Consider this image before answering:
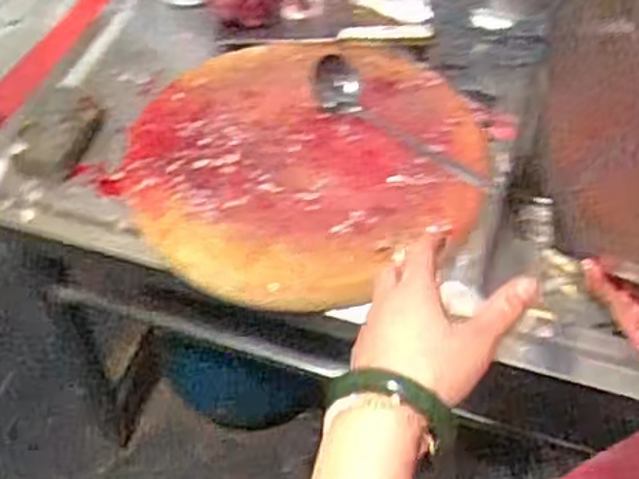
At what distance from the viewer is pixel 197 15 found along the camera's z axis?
3.792ft

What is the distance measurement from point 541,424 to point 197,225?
40.6 cm

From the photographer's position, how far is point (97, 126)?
100.9cm

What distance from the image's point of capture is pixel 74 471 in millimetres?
1491

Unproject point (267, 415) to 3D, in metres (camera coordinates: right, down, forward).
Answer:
(-0.100, 0.338, 1.560)

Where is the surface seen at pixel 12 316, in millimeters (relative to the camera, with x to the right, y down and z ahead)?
(-667, 168, 1745)

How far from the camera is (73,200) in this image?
942 millimetres

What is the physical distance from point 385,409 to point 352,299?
404 millimetres

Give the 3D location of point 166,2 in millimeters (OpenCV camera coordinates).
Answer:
(-225, -348, 1188)

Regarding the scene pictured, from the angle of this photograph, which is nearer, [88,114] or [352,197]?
[352,197]

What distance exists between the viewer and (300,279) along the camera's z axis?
2.664 feet

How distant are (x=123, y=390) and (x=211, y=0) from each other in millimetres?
749

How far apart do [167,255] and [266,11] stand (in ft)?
1.486

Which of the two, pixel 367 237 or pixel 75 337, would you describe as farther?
pixel 75 337

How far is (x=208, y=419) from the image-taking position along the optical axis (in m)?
1.552

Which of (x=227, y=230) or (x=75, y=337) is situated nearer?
(x=227, y=230)

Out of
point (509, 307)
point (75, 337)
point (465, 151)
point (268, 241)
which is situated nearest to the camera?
point (509, 307)

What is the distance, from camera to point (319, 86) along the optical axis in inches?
39.85

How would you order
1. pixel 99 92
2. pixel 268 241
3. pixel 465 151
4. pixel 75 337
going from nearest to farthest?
pixel 268 241, pixel 465 151, pixel 99 92, pixel 75 337

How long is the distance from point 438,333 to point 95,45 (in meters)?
0.811

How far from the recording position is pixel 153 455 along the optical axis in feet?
5.020

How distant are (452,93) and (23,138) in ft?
1.742

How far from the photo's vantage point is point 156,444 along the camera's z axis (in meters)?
1.534
